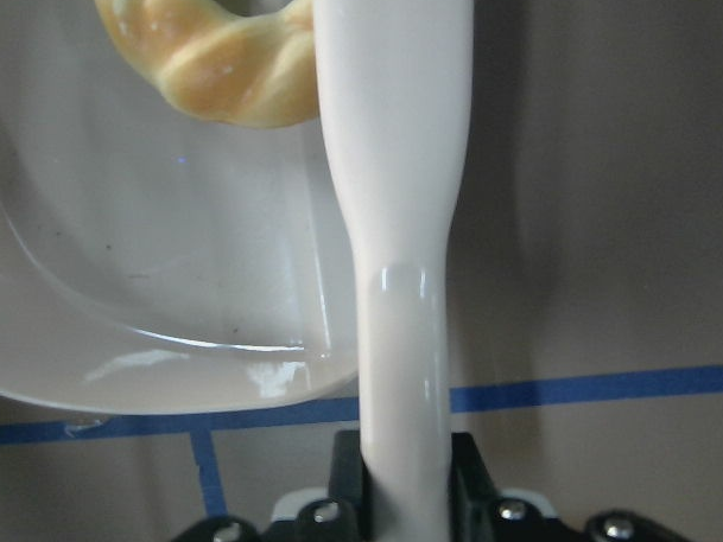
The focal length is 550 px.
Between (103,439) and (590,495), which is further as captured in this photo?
(103,439)

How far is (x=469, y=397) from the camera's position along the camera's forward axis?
208mm

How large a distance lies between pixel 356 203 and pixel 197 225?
92 mm

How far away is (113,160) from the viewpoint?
21.4 cm

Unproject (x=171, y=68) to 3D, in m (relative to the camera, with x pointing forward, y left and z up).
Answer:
(0.173, 0.060, 0.064)

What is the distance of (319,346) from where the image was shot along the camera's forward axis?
209mm

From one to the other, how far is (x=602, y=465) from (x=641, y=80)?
136 mm

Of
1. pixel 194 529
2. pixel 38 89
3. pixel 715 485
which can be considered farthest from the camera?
pixel 38 89

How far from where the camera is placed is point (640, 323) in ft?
0.627

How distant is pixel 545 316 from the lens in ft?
0.647

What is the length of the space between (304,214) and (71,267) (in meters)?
0.103

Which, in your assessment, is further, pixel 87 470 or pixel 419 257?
pixel 87 470

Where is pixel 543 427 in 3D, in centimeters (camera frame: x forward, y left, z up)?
(20.4, -6.7, -5.8)

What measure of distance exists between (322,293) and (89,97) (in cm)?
11.7

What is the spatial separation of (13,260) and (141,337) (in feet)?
0.212

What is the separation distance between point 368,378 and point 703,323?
0.408 ft

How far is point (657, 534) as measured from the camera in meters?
0.103

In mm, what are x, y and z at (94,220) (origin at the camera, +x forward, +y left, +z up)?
(220, 107, 20)

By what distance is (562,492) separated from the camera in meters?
0.207

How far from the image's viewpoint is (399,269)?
0.139m

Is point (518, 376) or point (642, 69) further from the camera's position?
point (518, 376)

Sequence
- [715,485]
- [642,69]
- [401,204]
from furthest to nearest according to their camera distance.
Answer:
1. [715,485]
2. [642,69]
3. [401,204]

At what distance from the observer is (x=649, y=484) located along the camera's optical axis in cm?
20.0
